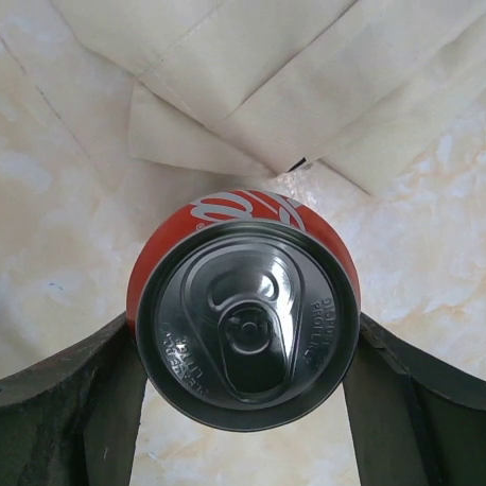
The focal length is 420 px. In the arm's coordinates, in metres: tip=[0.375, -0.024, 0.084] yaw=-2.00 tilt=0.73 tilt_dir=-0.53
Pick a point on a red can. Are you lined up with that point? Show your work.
Red can: pixel (242, 313)
Going straight down, the gripper lands at: (249, 314)
Error right in the picture ≈ -0.005 m
Error up in the picture ≈ 0.013 m
Picture right, in the arm's axes = (cos(yaw), sin(yaw)) = (cos(-2.00), sin(-2.00)) = (-0.416, -0.909)
Picture up, in the arm's axes = (-sin(yaw), cos(yaw)) = (0.909, -0.416)
Move = error right × picture right + error up × picture up = -0.005 × (-0.416, -0.909) + 0.013 × (0.909, -0.416) = (0.014, -0.001) m
New position = tip + move = (0.375, -0.024) + (0.014, -0.001) = (0.389, -0.025) m
Distance to move = √(0.014² + (-0.001)²) = 0.014 m
Lined up (within 0.02 m)? 0.014 < 0.02, so yes
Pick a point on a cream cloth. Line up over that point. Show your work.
Cream cloth: pixel (252, 87)
Going straight down, the gripper lands at: (249, 314)
Error right in the picture ≈ 0.003 m
Error up in the picture ≈ 0.085 m
Picture right, in the arm's axes = (cos(yaw), sin(yaw)) = (cos(-2.00), sin(-2.00)) = (-0.416, -0.909)
Picture up, in the arm's axes = (-sin(yaw), cos(yaw)) = (0.909, -0.416)
Move = error right × picture right + error up × picture up = 0.003 × (-0.416, -0.909) + 0.085 × (0.909, -0.416) = (0.076, -0.038) m
New position = tip + move = (0.375, -0.024) + (0.076, -0.038) = (0.451, -0.062) m
Distance to move = √(0.076² + (-0.038)²) = 0.085 m
Lined up already (within 0.02 m)? 0.085 ≥ 0.02, so no
